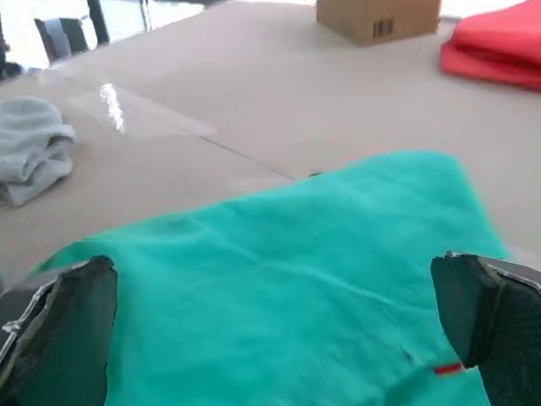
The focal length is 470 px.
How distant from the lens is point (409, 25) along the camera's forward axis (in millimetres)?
581

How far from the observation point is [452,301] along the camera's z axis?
0.314 feet

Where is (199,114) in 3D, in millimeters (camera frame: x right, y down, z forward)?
(-70, -86, 451)

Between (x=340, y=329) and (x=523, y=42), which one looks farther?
(x=523, y=42)

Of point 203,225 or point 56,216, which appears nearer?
point 203,225

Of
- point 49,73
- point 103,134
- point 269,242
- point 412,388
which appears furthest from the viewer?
point 49,73

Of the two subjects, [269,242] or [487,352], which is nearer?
[487,352]

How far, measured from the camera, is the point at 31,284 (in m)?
0.07

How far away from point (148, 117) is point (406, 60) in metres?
0.29

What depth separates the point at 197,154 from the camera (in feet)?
1.27

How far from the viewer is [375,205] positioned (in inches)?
10.45

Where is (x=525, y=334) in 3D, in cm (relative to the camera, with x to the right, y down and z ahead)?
(4.1, 2.1, 7.6)

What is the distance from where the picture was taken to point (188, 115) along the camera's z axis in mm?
450

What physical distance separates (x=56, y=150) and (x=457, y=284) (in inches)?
14.23

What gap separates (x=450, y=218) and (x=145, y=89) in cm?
37.7

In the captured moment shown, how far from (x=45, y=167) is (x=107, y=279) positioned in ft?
1.06

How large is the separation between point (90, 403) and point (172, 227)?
0.587 feet

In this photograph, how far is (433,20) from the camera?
0.58 metres

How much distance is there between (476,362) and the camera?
90mm

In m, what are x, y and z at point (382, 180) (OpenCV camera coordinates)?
(0.067, -0.013, 0.286)

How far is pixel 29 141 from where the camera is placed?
1.240 ft

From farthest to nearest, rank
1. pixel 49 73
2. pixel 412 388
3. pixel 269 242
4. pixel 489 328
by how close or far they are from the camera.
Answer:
pixel 49 73
pixel 269 242
pixel 412 388
pixel 489 328

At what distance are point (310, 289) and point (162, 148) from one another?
230mm
